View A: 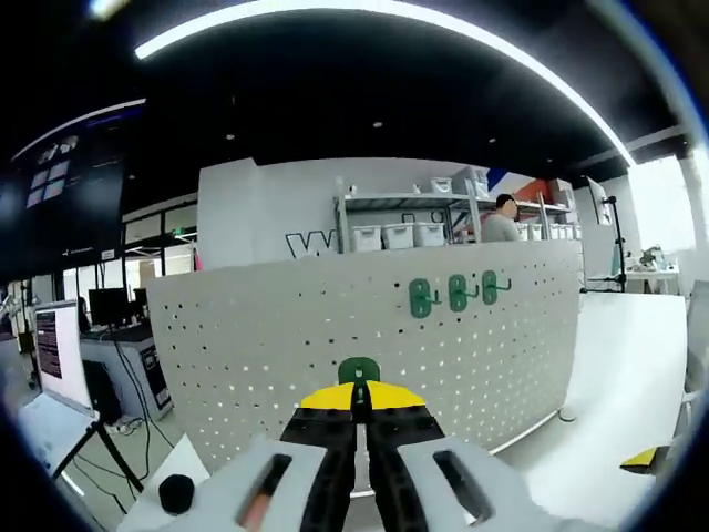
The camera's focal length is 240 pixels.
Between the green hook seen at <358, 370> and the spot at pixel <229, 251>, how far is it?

Approximately 8.8 feet

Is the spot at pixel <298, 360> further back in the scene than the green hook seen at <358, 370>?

Yes

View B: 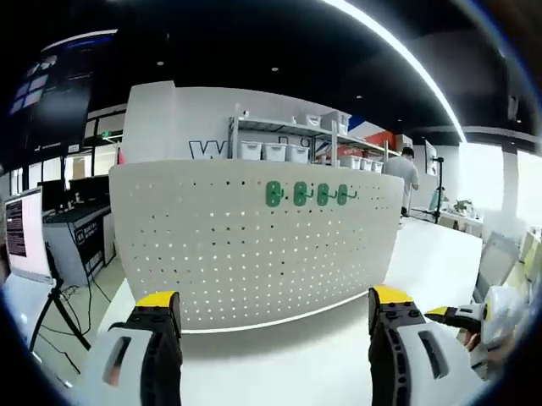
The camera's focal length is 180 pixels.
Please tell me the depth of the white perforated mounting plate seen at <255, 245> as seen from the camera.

Approximately 1.0 feet

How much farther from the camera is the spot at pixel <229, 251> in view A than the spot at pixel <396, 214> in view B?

6.3 feet

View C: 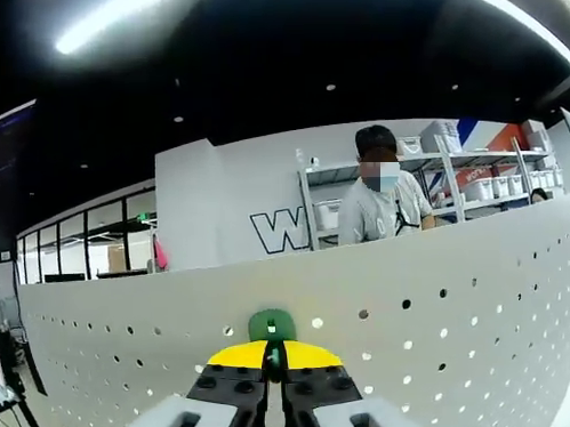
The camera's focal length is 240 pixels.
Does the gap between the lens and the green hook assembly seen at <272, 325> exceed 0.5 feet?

No

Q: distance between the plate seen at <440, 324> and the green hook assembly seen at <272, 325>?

Approximately 0.3 feet

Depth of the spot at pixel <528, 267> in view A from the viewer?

Approximately 0.9 feet

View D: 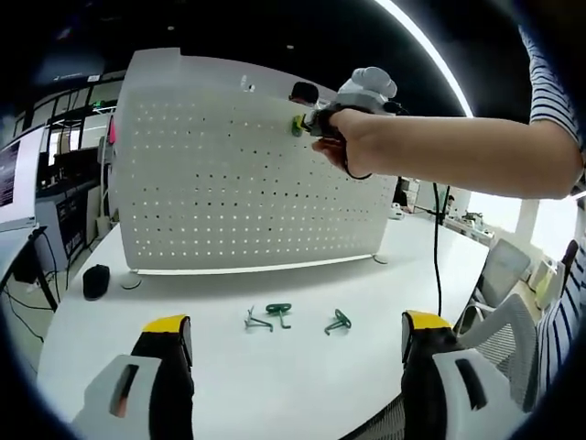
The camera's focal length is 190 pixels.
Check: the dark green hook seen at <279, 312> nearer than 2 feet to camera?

Yes

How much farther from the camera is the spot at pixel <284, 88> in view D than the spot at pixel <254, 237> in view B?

7.0 feet

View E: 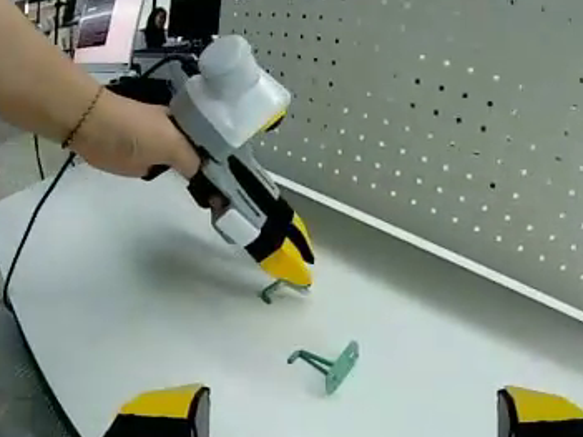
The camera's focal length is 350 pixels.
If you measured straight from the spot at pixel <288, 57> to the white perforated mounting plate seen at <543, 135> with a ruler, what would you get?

Approximately 1.0 feet

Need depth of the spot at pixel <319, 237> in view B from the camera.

Approximately 1.2 feet

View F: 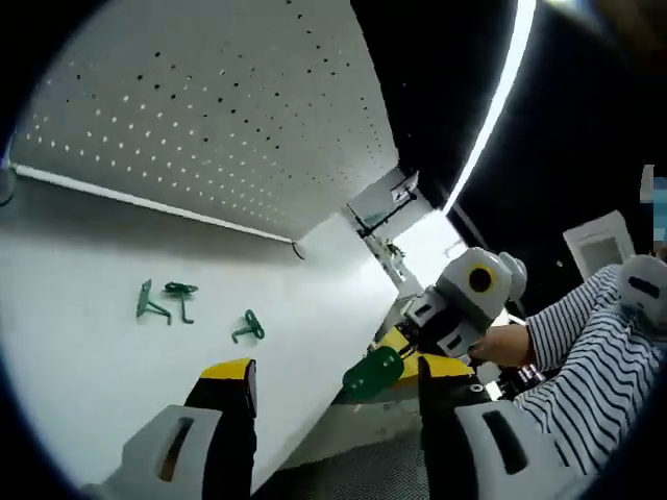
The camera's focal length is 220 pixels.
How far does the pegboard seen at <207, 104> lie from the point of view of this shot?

Approximately 0.6 feet

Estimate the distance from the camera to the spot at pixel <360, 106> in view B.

Approximately 9.3 feet

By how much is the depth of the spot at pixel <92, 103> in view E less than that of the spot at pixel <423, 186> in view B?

10.5 feet

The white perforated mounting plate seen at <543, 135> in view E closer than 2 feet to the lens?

Yes

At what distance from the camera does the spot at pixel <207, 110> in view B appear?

Approximately 7.6 feet

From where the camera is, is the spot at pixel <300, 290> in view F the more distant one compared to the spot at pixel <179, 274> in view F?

Yes

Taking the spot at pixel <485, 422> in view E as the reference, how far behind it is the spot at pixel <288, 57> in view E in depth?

Approximately 0.7 feet

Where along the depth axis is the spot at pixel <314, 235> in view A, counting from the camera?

Approximately 8.7 feet

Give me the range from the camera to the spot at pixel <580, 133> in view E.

Approximately 0.7 feet

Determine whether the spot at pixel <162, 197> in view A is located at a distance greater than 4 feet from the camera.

Yes

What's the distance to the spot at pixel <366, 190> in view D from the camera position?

Approximately 1.6 feet

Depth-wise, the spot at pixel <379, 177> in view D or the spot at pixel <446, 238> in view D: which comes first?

The spot at pixel <379, 177> in view D

